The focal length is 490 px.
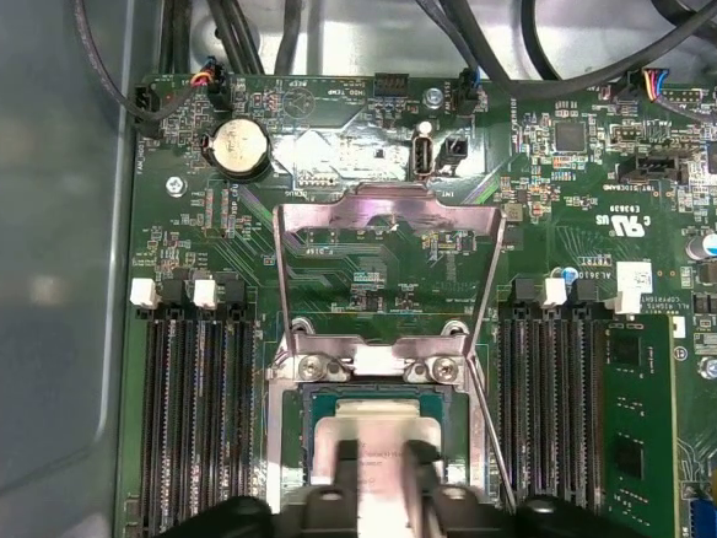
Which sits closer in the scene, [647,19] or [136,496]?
[136,496]

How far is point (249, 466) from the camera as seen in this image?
0.548 ft

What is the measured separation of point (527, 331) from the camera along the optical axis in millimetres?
173

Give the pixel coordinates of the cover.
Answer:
(388, 210)

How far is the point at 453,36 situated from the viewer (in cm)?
14.3

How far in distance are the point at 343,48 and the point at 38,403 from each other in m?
0.167

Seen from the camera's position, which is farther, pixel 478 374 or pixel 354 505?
pixel 478 374

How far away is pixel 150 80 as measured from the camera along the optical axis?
18.3 centimetres

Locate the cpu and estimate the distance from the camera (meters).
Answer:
[376, 429], 0.163 meters

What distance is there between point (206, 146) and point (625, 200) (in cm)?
15.5

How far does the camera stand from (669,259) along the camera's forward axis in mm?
180

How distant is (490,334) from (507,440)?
0.037m

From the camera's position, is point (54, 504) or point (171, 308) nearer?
point (54, 504)

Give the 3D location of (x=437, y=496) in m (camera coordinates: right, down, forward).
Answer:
(0.019, 0.054, 0.115)

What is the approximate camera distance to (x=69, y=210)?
143mm

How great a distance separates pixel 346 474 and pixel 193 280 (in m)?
0.089

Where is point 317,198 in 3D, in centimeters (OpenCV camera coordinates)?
(-1.5, -2.6, 18.0)

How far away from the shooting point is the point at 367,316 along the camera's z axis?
0.574 feet

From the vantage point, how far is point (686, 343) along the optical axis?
0.176 metres
